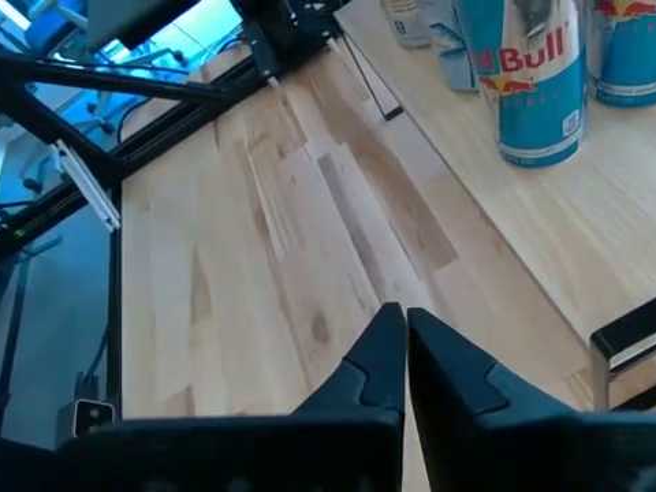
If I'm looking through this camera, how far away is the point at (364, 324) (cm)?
42 centimeters
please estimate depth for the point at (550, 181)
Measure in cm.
23 centimeters
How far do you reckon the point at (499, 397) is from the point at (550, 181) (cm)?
21 centimeters
